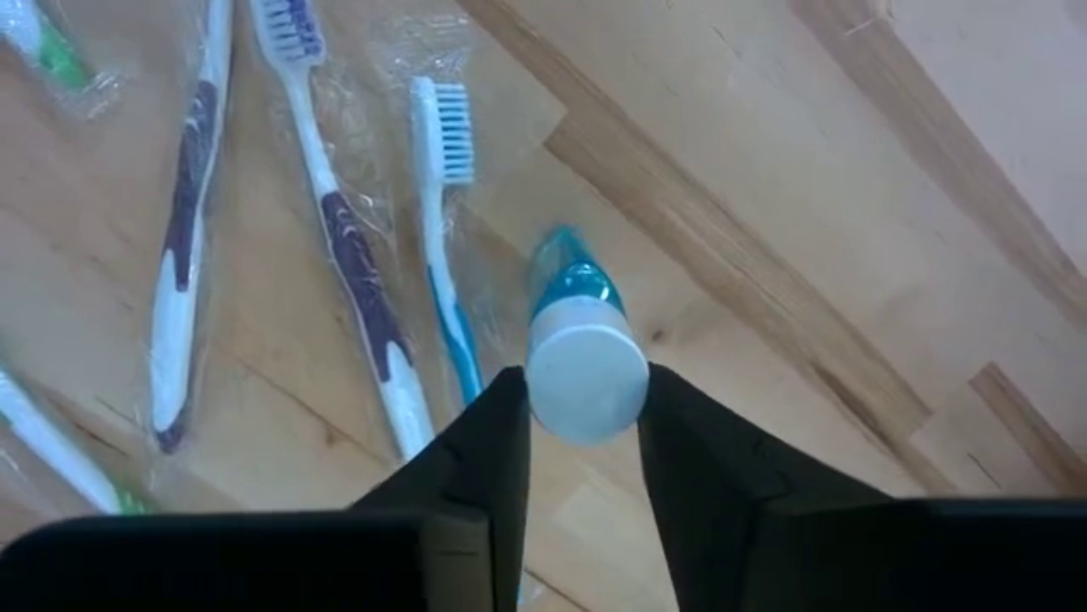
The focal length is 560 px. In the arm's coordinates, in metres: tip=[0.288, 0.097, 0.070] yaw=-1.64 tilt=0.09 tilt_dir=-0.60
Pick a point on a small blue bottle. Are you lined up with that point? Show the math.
Small blue bottle: pixel (578, 347)
Where the gripper would land: (594, 395)
Gap right in the picture ≈ -0.004 m
Gap up in the picture ≈ 0.013 m
Picture right, in the arm's axes = (cos(yaw), sin(yaw)) = (cos(-1.64), sin(-1.64)) = (-0.069, -0.998)
Picture up, in the arm's axes = (-sin(yaw), cos(yaw)) = (0.998, -0.069)
Move = gap right * picture right + gap up * picture up = -0.004 * (-0.069, -0.998) + 0.013 * (0.998, -0.069) = (0.013, 0.003) m
Target = tip + move = (0.288, 0.097) + (0.013, 0.003) = (0.301, 0.100) m
Length of the move = sqrt(0.013^2 + 0.003^2) = 0.013 m
Lined up (within 0.02 m)? 0.013 < 0.02, so yes
